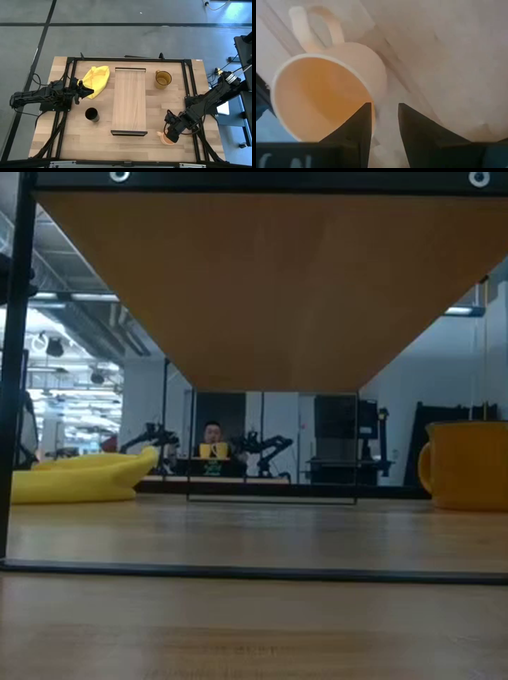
does the gripper need to shift left to line up with the peach mug at (329, 88)
Return a boolean. True
How far does the hand have to reach forward to get level with the peach mug at (329, 88)? Around 6.7 centimetres.
